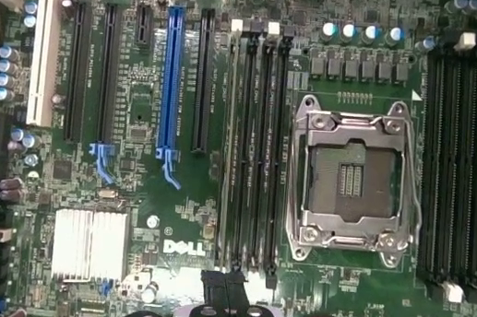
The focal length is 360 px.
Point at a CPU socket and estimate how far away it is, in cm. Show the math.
Position in the image: (352, 199)
Edge pixels: (350, 249), (360, 115)
Size in pixels = √((360 − 350)² + (249 − 115)²) = 134 px
Actual size ≈ 8.2 cm
Distance from the camera = focal length × actual size / size in pixels = 360 × 8.2 / 134 = 22.0 cm
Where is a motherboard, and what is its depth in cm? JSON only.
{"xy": [246, 108], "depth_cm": 22.9}
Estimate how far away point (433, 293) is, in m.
0.209
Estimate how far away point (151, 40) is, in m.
0.235
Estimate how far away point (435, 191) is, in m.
0.221
